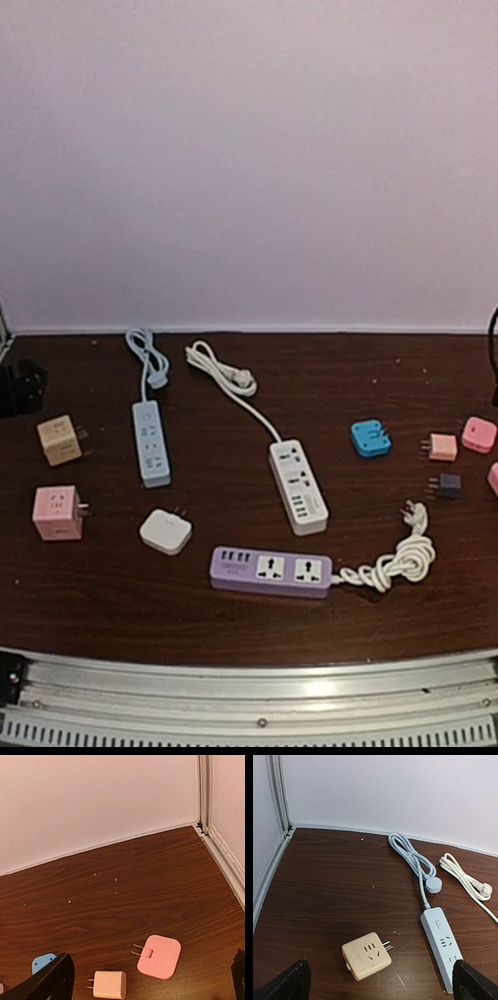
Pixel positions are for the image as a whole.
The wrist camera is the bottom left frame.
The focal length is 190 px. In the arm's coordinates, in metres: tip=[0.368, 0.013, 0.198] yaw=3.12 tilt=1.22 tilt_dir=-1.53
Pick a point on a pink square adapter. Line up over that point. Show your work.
Pink square adapter: at (159, 958)
Going straight down, the gripper lands at: (174, 998)
Offset right in the image: about -0.019 m
Offset up in the image: about 0.062 m
Image right, in the arm's axes = (cos(yaw), sin(yaw)) = (cos(3.12), sin(3.12)) = (-1.000, 0.022)
Image up, in the arm's axes = (-sin(yaw), cos(yaw)) = (-0.022, -1.000)
Move = offset right * image right + offset up * image up = -0.019 * (-1.000, 0.022) + 0.062 * (-0.022, -1.000) = (0.018, -0.062) m
New position = tip + move = (0.368, 0.013) + (0.018, -0.062) = (0.386, -0.049) m
Length of the move = sqrt(0.018^2 + (-0.062)^2) = 0.065 m
Lined up to begin with (within 0.02 m)? 0.065 >= 0.02, so no
